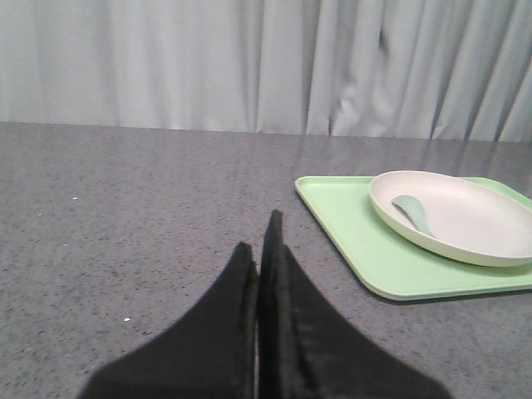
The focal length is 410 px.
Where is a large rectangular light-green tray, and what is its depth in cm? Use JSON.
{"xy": [400, 270], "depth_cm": 44.3}
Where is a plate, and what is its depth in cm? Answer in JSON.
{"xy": [480, 228], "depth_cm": 55.7}
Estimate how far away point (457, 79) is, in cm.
89.1
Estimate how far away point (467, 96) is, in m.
0.916
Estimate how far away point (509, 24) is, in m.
0.852
